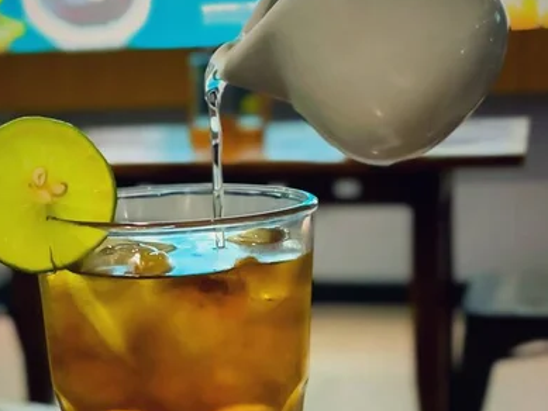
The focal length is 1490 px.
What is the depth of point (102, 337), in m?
0.462
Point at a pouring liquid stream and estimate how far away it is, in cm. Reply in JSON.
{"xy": [216, 141], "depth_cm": 48.8}
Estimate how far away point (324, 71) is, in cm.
47.2
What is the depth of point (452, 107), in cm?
47.7
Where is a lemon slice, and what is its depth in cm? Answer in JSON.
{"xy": [37, 194], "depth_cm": 46.4}
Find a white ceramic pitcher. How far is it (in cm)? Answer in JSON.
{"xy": [376, 34], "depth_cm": 46.3}
